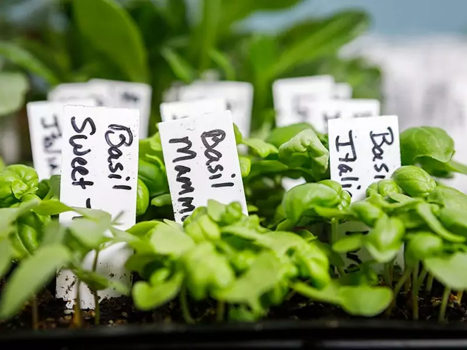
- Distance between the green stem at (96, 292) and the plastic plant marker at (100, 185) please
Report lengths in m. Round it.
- ~0.04 metres
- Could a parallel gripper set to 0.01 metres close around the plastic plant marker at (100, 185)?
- No
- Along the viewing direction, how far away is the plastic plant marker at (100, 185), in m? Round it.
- Close to 0.26 metres.
